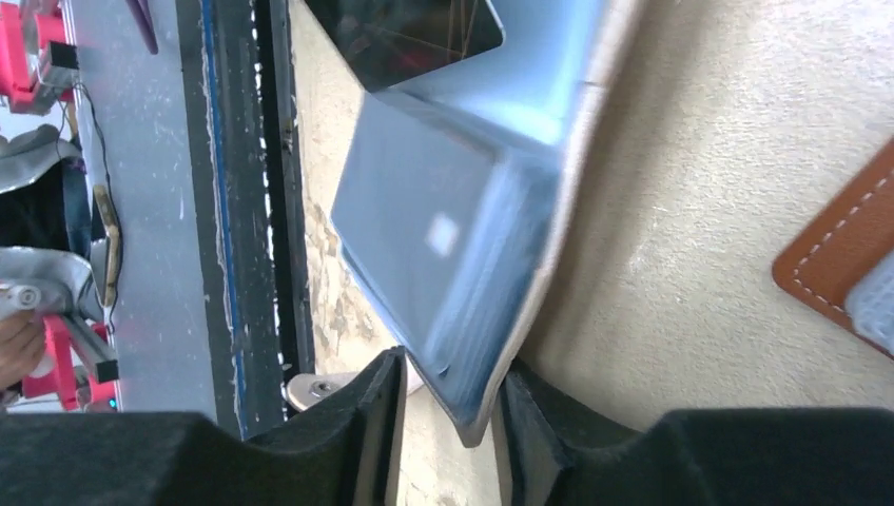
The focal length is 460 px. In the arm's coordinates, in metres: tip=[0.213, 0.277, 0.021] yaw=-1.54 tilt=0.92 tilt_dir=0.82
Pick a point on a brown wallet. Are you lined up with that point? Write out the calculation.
Brown wallet: at (846, 241)
Going straight down, the gripper lands at: (481, 356)
Offset right in the picture ≈ 0.093 m
Offset up in the picture ≈ 0.047 m
Picture right, in the arm's axes = (cos(yaw), sin(yaw)) = (cos(-1.54), sin(-1.54)) = (0.031, -1.000)
Picture up, in the arm's axes = (-sin(yaw), cos(yaw)) = (1.000, 0.031)
Move = offset right × picture right + offset up × picture up = 0.093 × (0.031, -1.000) + 0.047 × (1.000, 0.031) = (0.050, -0.092) m
New position = tip + move = (0.213, 0.277) + (0.050, -0.092) = (0.263, 0.185) m
Distance to move = √(0.050² + (-0.092)²) = 0.105 m
Lined up (within 0.02 m)? 0.105 ≥ 0.02, so no
